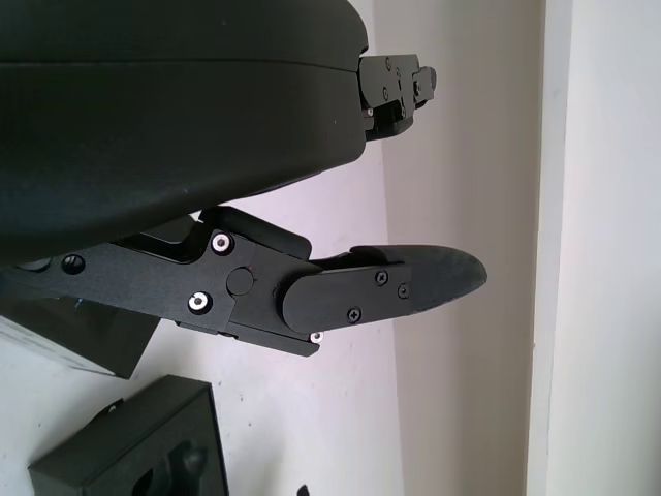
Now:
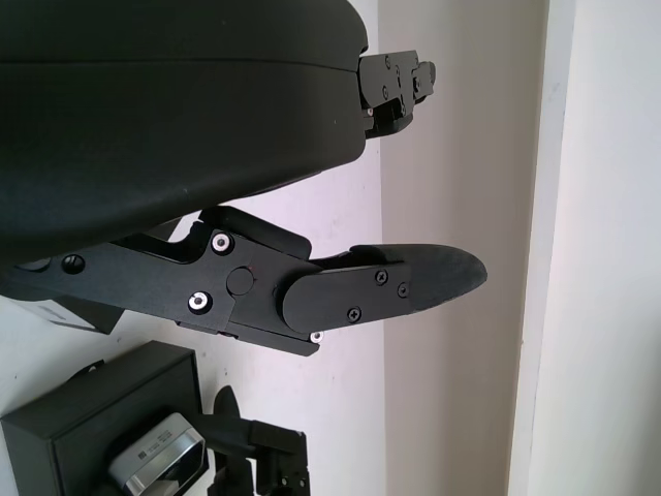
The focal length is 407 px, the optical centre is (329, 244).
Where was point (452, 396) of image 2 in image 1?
[466, 401]
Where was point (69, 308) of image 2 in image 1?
[88, 357]
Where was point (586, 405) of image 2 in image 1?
[601, 405]
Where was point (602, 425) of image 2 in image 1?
[619, 424]
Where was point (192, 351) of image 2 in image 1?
[209, 384]
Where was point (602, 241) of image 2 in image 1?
[608, 241]
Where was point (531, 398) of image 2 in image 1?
[545, 400]
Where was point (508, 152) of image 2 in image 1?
[509, 157]
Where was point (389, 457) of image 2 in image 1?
[406, 464]
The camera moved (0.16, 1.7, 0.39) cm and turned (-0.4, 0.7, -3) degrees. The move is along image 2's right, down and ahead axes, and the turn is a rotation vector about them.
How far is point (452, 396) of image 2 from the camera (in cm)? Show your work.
Match in image 1: (466, 401)
Lens distortion: small
With the camera's turn undone = (466, 401) rotated by (0.4, -0.7, 3) degrees = (452, 404)
Parallax in y = 404 - 396 = 8 px, too small to triangulate
Depth ≈ 70.5 cm
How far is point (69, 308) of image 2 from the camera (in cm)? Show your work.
Match in image 1: (88, 357)
Lens distortion: small
With the camera's turn undone = (88, 357) rotated by (0.4, -0.7, 3) degrees = (76, 342)
Parallax in y = 342 - 308 = 34 px
Pixels from centre = 342 - 244 = 98 px
Depth = (focal length × move down - pixels from centre × move ahead) / parallax = (407 × 1.7 - 98 × 0.39) / 34 = (691.9 - 38.22) / 34 = 653.68 / 34 = 19.2 cm
